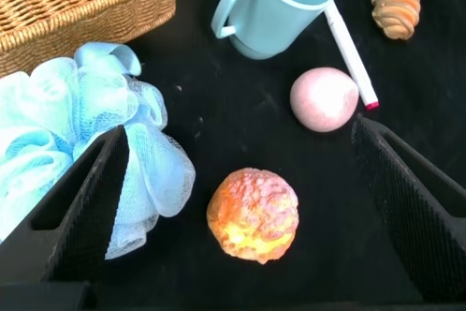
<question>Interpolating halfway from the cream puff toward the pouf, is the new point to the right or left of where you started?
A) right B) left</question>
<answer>B)</answer>
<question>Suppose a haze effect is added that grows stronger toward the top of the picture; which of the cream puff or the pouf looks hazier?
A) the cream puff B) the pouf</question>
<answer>B)</answer>
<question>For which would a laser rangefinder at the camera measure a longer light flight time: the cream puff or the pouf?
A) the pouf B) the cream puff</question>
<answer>B)</answer>
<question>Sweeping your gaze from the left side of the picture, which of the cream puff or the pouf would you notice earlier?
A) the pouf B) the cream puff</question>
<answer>A)</answer>
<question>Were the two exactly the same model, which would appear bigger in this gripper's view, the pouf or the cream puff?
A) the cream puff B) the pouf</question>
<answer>B)</answer>
